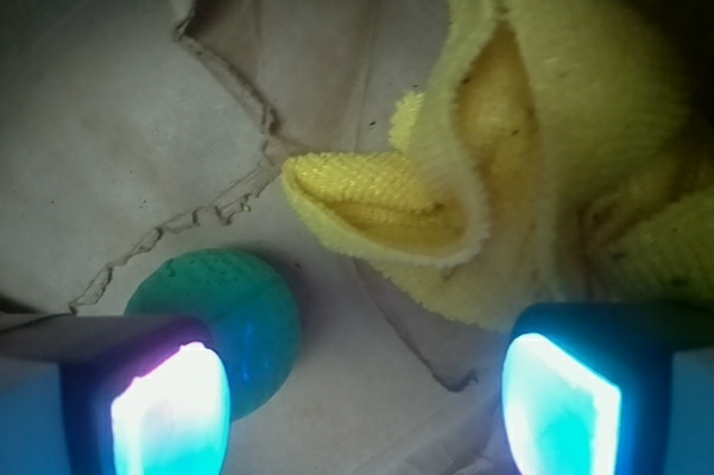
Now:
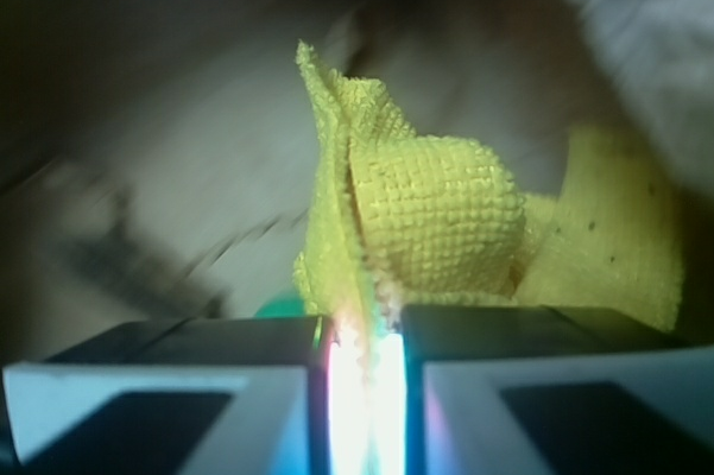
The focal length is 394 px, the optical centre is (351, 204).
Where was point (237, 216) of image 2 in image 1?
[105, 211]
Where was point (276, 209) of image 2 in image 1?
[158, 190]
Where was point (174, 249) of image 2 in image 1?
[33, 276]
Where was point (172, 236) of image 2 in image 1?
[25, 259]
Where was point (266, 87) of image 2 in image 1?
[91, 4]
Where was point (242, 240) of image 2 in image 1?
[124, 243]
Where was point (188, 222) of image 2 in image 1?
[39, 235]
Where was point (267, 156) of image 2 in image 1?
[123, 113]
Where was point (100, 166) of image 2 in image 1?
out of view
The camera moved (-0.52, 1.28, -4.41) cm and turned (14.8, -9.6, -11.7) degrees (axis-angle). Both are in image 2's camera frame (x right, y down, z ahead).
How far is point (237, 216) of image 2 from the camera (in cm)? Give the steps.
In image 1: (105, 211)
Lens distortion: too large to triangulate
Depth ≈ 15.3 cm
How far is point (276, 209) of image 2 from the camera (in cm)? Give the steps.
In image 1: (158, 190)
Lens distortion: small
With the camera's turn undone = (158, 190) rotated by (-14.8, 9.6, 11.7) degrees = (229, 259)
Disparity in y = 259 − 209 = 50 px
Pixels from centre = 259 − 204 = 55 px
Depth = (focal length × move down − pixels from centre × move ahead) ÷ disparity = (394 × 1.28 − 55 × (-4.41)) ÷ 50 = (504.32 − (-242.55)) ÷ 50 = 746.87 ÷ 50 = 14.9 cm
